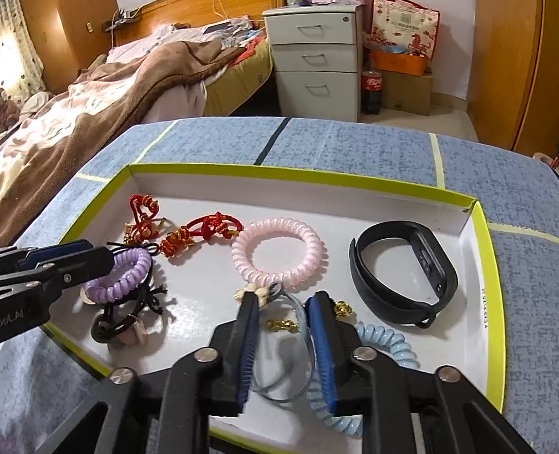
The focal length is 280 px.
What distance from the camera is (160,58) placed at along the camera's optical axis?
2.345 feet

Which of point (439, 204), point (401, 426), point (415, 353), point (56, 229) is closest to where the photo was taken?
point (401, 426)

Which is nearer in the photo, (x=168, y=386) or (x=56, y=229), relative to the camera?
(x=168, y=386)

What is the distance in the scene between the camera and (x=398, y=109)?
4.263 ft

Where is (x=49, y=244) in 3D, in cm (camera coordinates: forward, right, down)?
(21.3, -23.3, 1.7)

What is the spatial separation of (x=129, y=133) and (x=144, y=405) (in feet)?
1.26

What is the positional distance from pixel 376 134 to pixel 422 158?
53 mm

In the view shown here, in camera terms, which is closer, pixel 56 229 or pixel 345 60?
pixel 56 229

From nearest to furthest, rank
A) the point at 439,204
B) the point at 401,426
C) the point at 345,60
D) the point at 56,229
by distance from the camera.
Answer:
1. the point at 401,426
2. the point at 439,204
3. the point at 56,229
4. the point at 345,60

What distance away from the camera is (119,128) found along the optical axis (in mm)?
559

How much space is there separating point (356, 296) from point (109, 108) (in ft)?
2.78

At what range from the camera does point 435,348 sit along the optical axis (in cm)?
11.7

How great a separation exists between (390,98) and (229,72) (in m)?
0.84

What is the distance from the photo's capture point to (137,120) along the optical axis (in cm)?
58.5

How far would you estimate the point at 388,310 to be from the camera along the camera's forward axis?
0.12 m

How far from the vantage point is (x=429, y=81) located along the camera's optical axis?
44.15 inches

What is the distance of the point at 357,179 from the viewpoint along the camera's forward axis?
0.17m

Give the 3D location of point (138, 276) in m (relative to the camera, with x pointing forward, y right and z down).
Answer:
(0.150, -0.084, 0.029)

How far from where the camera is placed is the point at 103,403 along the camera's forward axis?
0.05 m

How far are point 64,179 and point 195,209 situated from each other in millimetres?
463

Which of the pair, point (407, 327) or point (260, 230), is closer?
point (407, 327)

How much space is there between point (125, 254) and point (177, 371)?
5.42 inches

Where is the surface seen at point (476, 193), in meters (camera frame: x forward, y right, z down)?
(0.182, 0.157, -0.027)
